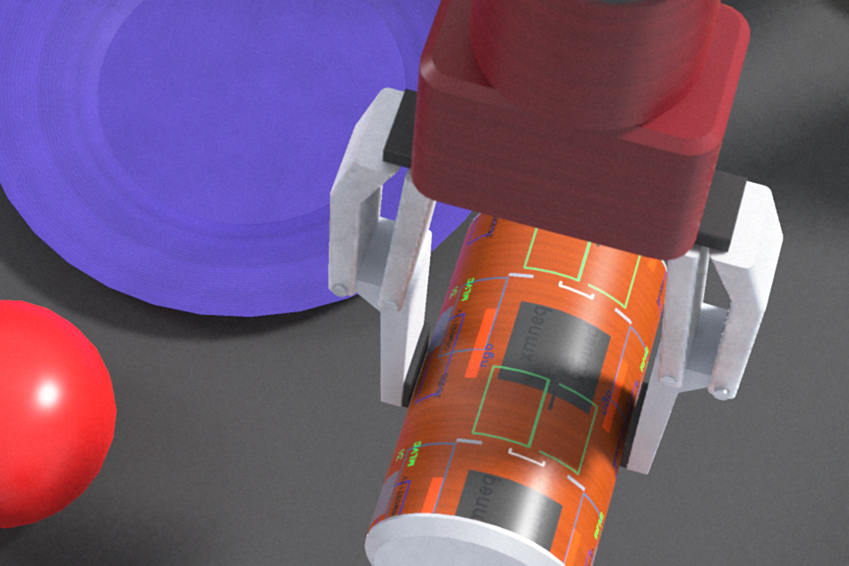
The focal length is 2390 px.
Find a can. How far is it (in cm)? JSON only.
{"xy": [520, 403], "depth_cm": 69.3}
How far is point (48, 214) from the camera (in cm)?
94.4
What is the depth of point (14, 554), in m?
0.898
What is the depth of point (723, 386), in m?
0.659
